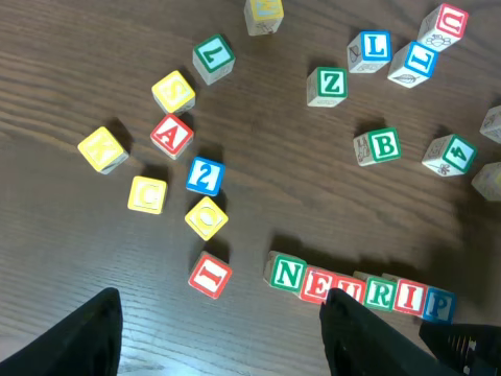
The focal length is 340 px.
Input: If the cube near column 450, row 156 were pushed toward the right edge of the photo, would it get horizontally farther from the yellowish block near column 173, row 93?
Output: yes
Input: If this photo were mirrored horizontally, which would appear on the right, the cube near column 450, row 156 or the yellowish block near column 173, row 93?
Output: the yellowish block
